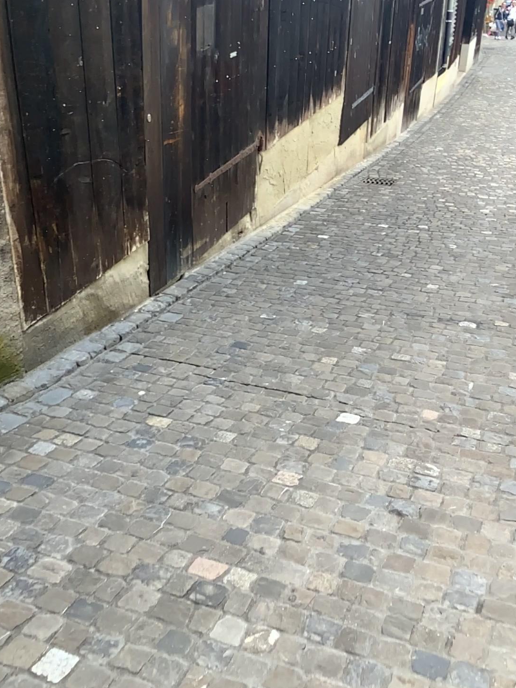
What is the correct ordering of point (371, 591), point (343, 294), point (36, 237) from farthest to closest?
point (343, 294)
point (36, 237)
point (371, 591)

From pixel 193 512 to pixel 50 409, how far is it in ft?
3.38

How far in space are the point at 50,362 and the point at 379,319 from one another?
1933 mm

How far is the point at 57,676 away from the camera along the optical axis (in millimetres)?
1877

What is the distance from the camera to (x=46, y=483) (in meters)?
2.74

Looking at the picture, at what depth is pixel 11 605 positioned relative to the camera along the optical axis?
6.93 feet

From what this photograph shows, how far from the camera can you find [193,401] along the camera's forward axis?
3.45 metres

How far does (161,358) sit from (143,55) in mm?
1677

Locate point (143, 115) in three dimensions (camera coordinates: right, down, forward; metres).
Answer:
(-0.65, -1.28, 4.27)

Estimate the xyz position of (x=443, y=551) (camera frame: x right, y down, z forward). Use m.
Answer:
(0.59, 0.66, 2.44)

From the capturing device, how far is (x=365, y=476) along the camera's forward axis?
9.43ft

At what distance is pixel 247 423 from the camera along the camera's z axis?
326cm

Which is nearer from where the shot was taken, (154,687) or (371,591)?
(154,687)

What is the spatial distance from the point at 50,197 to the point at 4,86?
0.59 meters

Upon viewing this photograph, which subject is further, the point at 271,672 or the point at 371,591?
the point at 371,591

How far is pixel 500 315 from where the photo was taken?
4.67 metres

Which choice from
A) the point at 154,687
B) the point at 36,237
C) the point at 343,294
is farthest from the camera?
the point at 343,294

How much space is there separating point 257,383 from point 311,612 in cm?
161

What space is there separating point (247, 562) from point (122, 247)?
96.6 inches

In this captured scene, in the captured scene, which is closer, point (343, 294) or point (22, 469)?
point (22, 469)

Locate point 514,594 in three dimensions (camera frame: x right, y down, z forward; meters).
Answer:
(0.75, 0.73, 2.25)

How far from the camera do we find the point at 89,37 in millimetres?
3578

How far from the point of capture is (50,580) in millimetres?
2226
